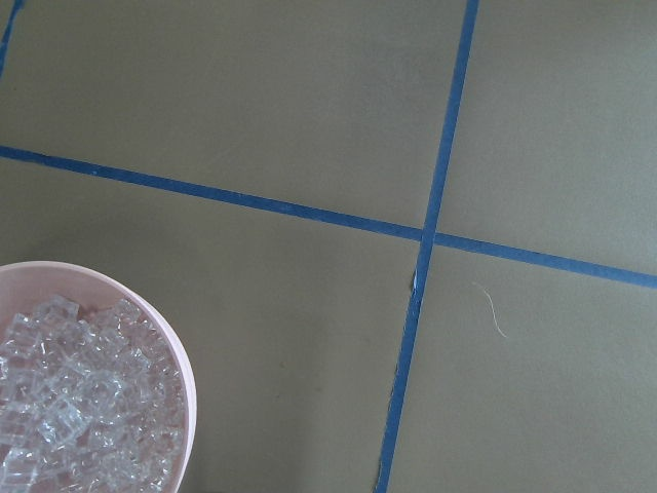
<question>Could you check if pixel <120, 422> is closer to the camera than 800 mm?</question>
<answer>yes</answer>
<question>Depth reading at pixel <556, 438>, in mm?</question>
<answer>around 371 mm</answer>
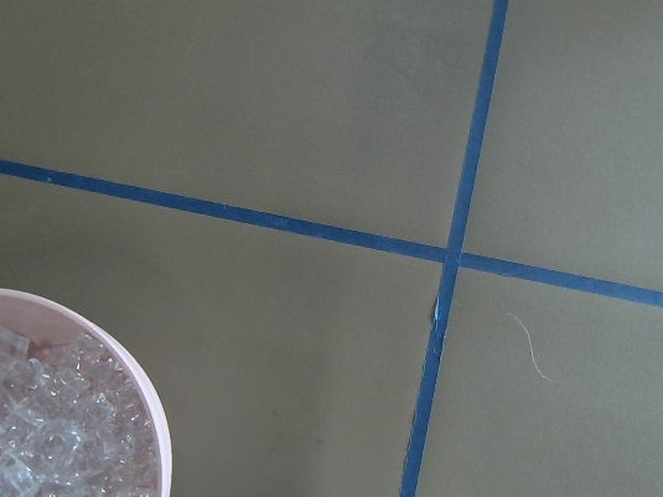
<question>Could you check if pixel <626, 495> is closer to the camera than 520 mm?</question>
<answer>yes</answer>
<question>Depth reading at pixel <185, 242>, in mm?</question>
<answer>around 399 mm</answer>
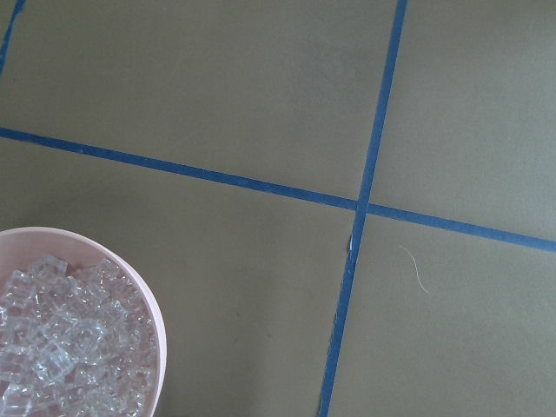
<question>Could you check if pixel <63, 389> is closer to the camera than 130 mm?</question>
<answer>no</answer>
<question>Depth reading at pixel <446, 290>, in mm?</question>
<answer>around 383 mm</answer>
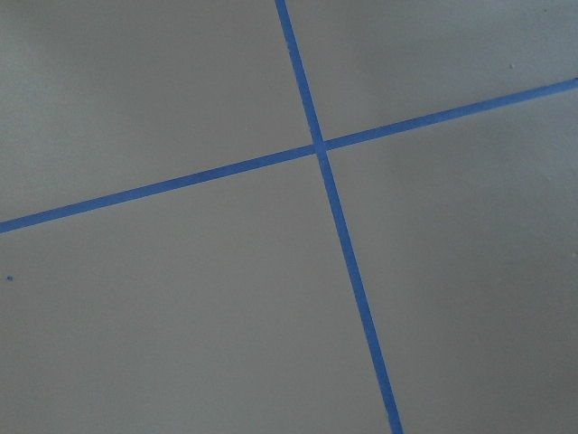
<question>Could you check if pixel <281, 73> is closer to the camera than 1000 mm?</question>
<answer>yes</answer>
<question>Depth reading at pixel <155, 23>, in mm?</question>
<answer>around 421 mm</answer>
